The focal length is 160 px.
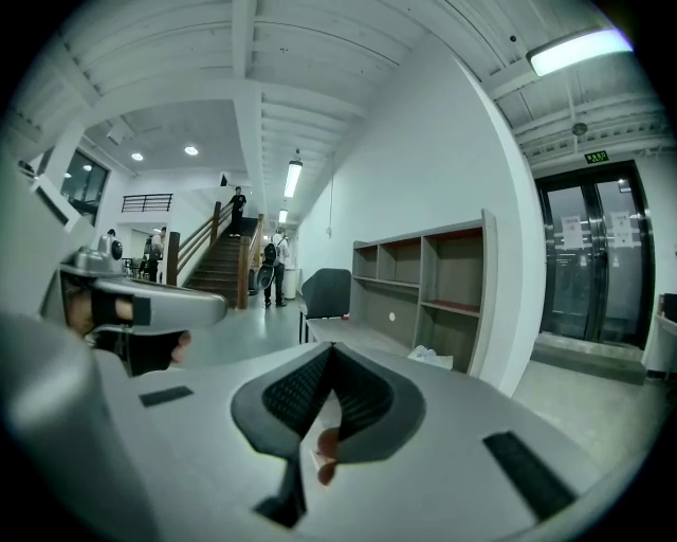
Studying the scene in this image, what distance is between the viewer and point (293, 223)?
470.2cm

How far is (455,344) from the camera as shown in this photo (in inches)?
20.83

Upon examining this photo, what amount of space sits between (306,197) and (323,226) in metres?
1.715

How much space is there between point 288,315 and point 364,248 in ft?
6.452

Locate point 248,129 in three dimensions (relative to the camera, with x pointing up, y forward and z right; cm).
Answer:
(157.0, 134.0, -102.9)

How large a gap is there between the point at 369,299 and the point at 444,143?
1052mm

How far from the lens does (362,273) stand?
3.862ft

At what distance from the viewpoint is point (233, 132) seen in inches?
104.06

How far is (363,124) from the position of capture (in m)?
1.283

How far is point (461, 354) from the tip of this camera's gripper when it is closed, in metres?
0.700

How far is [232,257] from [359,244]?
12.119ft

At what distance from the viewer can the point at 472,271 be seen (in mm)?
497

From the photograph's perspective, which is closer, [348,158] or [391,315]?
[391,315]

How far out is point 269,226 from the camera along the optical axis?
190.17 inches

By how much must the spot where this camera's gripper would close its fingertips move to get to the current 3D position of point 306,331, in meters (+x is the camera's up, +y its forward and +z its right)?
(-0.507, 1.185, -0.264)

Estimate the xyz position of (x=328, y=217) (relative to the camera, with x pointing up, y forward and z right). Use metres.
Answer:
(0.693, 2.187, -0.132)

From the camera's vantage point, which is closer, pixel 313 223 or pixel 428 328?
pixel 428 328

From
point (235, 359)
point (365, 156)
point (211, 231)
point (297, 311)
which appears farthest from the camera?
point (211, 231)

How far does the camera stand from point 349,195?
1561 millimetres

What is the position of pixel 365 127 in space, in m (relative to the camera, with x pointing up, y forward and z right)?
(1.359, 1.252, 0.270)

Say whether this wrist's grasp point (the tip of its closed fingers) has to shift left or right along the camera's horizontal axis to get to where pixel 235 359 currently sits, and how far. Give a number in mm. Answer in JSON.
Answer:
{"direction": "left", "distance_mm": 853}

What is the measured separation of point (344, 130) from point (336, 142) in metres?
0.242

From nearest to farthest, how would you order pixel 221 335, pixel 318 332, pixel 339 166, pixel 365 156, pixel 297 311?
pixel 318 332 < pixel 365 156 < pixel 221 335 < pixel 339 166 < pixel 297 311

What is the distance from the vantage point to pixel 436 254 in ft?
2.060

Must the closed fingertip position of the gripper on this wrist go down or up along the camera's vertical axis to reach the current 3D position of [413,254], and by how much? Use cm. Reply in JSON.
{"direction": "up", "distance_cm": 11.6}

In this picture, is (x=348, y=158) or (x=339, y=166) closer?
(x=348, y=158)

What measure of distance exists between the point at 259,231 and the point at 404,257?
172.21 inches
